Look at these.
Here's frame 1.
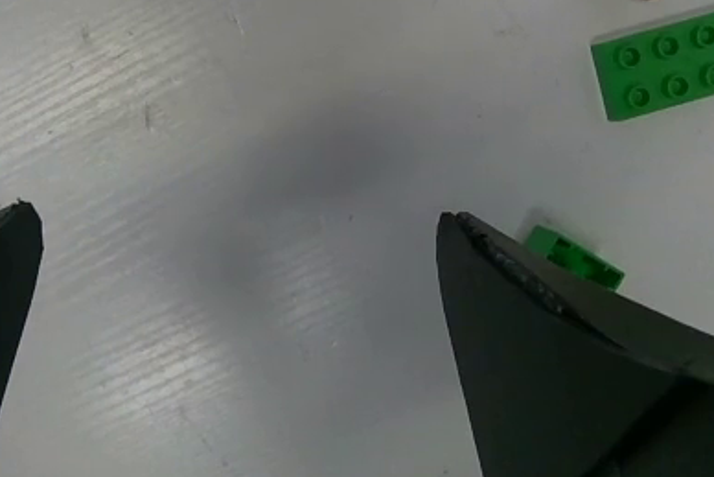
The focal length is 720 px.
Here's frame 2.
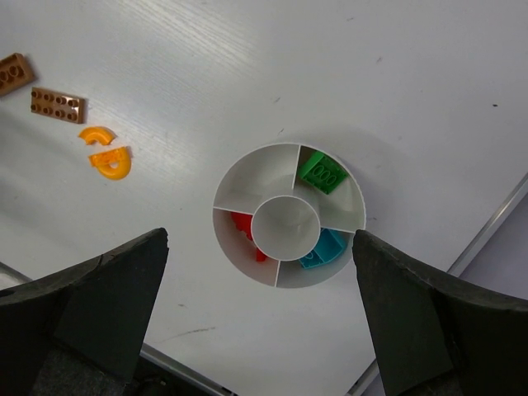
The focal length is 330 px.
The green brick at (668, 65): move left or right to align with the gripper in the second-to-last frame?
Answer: left
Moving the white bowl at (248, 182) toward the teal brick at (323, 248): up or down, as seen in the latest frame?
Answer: down
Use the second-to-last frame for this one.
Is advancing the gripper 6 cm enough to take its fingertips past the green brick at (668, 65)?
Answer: no
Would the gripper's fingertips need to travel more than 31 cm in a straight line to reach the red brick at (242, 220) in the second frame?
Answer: no
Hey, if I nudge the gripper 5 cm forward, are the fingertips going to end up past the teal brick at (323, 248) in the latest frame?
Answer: no
